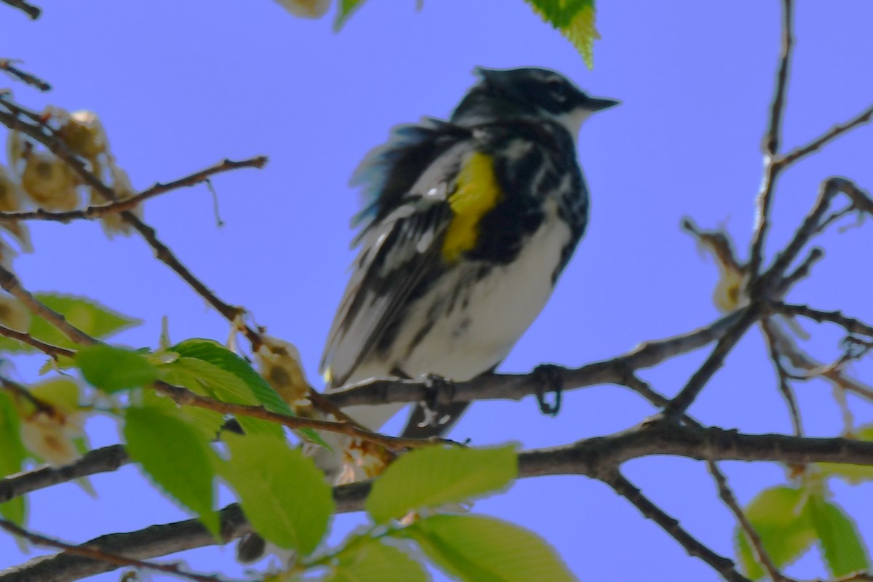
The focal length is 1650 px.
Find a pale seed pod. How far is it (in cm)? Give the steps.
Location: (49, 182)
Edges: (27, 156), (74, 209)
Apparent size = √((74 - 27)² + (209 - 156)²) = 71 px
True size ≈ 2.0 cm
Distance from the camera = focal length × true size / apparent size = 1650 × 2.0 / 71 = 46.5 cm
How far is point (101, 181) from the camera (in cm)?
47.3
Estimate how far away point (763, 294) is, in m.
0.584
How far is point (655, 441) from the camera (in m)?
0.533
